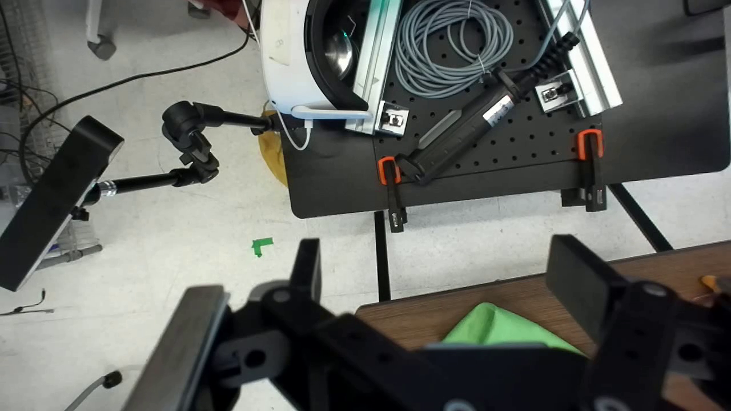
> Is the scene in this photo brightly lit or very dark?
Brightly lit
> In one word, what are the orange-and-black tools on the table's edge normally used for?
Clamping
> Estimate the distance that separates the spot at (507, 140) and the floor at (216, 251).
116.0 cm
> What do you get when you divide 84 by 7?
Dividing 84 by 7 gives 12.
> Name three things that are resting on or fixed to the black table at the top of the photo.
Coiled grey cable, metal rails, orange-and-black clamps
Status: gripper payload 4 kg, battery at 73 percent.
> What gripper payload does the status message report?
4 kg
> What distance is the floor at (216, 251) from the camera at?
146.4 cm
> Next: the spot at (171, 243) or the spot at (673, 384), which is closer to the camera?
the spot at (673, 384)
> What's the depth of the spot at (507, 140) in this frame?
59.1 cm
